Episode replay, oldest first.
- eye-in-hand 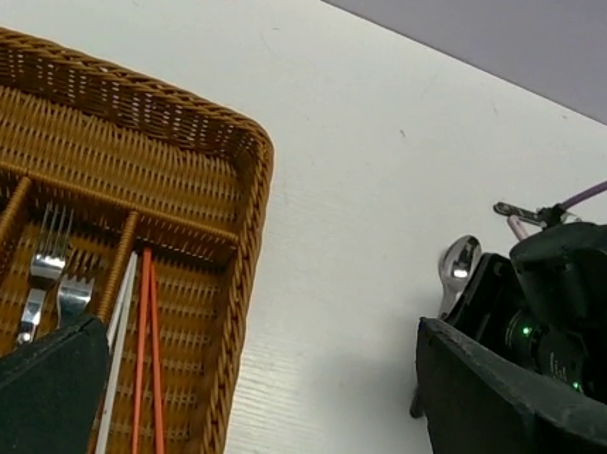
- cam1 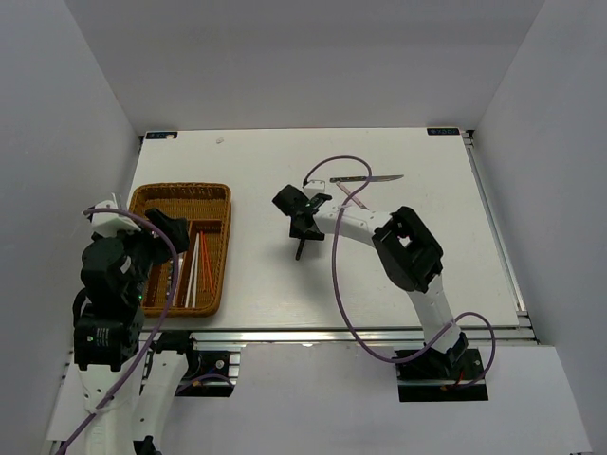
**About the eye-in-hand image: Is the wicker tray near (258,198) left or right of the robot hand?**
left

